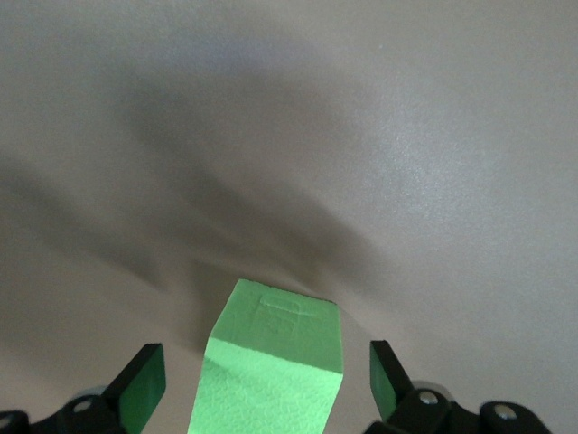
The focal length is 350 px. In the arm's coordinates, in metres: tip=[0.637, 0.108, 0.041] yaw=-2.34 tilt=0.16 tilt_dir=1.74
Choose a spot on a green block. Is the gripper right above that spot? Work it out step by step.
Green block: at (272, 374)
Where the gripper would land: (268, 345)
Offset right in the image ≈ 0.004 m
Offset up in the image ≈ 0.000 m
Image right, in the arm's axes = (cos(yaw), sin(yaw)) = (cos(-2.34), sin(-2.34)) = (-0.696, -0.718)
Image up, in the arm's axes = (-sin(yaw), cos(yaw)) = (0.718, -0.696)
Move = offset right × image right + offset up × image up = 0.004 × (-0.696, -0.718) + 0.000 × (0.718, -0.696) = (-0.003, -0.003) m
Target = tip + move = (0.637, 0.108) + (-0.003, -0.003) = (0.634, 0.105) m
Distance to move = √((-0.003)² + (-0.003)²) = 0.004 m
Lined up (within 0.02 m)? 0.004 < 0.02, so yes
